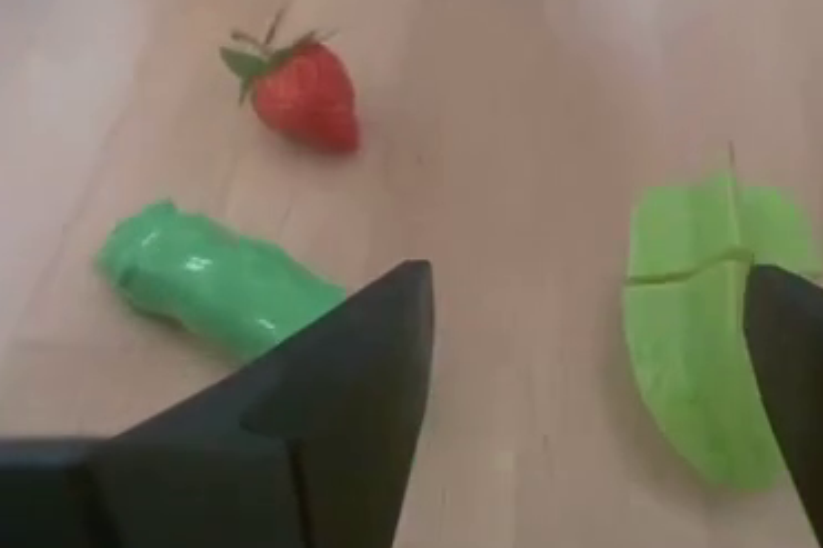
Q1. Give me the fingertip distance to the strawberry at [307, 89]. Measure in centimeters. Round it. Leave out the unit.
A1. 14

